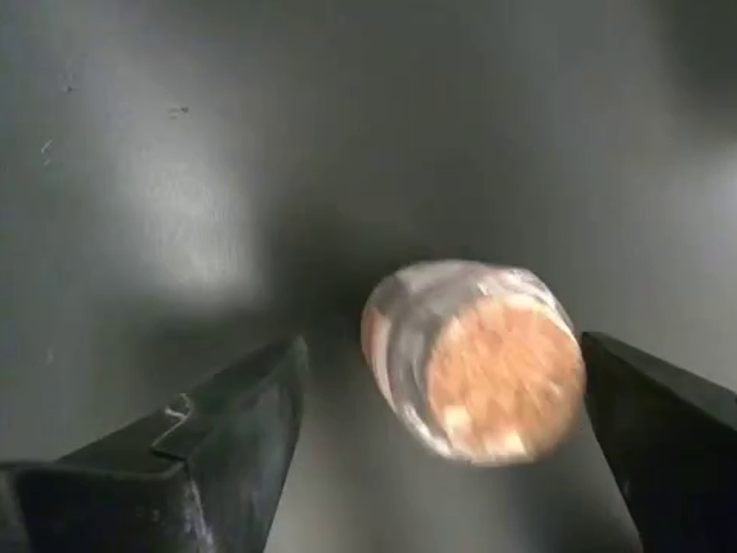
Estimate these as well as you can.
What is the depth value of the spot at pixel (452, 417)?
89 mm

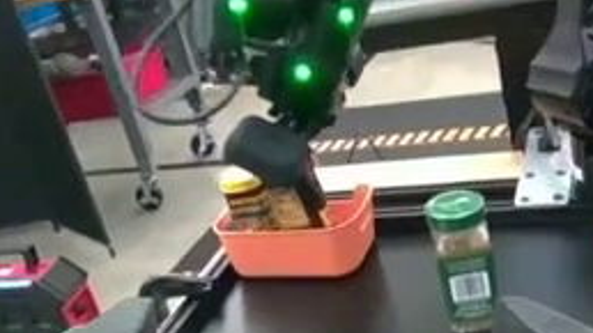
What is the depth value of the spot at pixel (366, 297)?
678 mm

